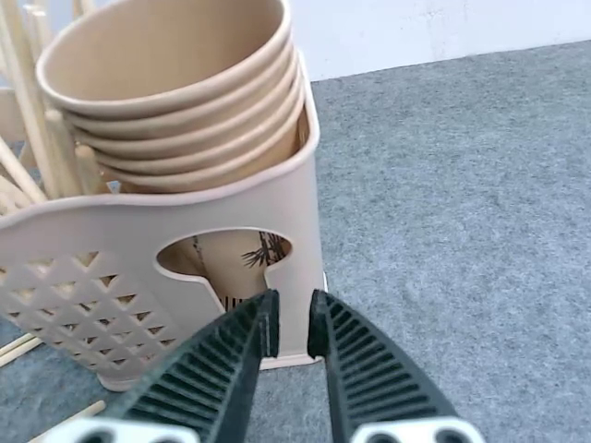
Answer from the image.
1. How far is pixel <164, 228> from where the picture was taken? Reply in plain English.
Close to 0.136 m.
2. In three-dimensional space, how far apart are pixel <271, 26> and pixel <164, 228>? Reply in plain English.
It's about 0.076 m.
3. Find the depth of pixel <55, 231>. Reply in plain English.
About 0.133 m.
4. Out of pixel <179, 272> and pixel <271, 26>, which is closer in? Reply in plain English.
Looks like pixel <271, 26>.
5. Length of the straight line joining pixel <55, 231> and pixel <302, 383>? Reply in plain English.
It's about 0.157 m.
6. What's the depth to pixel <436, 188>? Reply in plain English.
Estimated at 0.336 m.
